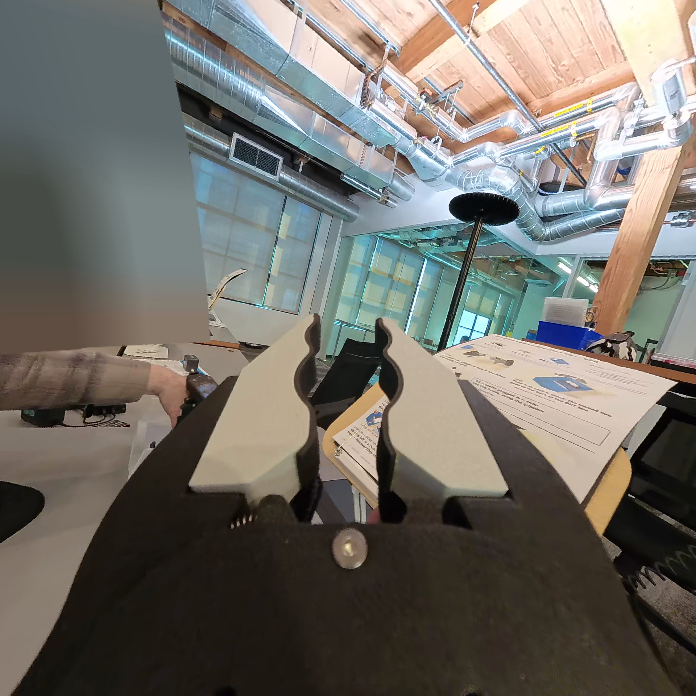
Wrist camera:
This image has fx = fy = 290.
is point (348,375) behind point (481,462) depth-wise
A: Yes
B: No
A
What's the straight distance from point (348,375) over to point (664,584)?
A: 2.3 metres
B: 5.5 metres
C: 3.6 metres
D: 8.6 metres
A
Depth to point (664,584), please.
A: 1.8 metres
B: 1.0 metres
A
